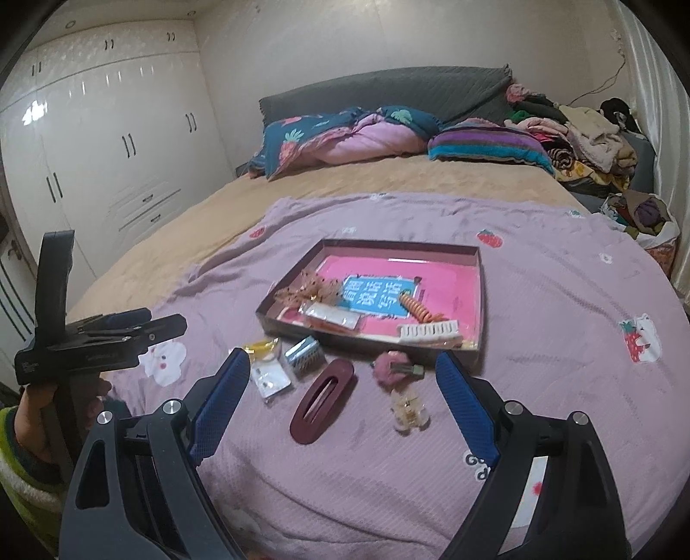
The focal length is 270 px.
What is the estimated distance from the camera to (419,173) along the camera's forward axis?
3.065 feet

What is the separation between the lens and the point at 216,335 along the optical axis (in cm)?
39.6

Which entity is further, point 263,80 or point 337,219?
point 263,80

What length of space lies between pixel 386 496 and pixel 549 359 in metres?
0.239

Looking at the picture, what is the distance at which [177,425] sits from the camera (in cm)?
6.4

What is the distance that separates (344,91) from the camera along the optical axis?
1743mm

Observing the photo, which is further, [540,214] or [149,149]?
[149,149]

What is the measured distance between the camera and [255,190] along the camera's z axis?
1250 millimetres

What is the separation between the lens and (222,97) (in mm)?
2131

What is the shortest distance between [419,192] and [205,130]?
8.739ft

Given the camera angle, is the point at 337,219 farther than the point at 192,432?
Yes

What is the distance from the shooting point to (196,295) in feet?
1.684

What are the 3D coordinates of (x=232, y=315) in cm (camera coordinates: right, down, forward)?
(-19.3, 5.7, 43.2)

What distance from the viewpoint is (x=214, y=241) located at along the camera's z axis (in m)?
0.777

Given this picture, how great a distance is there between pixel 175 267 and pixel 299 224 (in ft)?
1.334

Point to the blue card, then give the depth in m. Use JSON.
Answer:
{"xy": [380, 295], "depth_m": 0.402}

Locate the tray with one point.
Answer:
[478,310]

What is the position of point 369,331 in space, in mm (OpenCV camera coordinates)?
(36, 65, 349)

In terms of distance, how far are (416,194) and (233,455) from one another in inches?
28.82
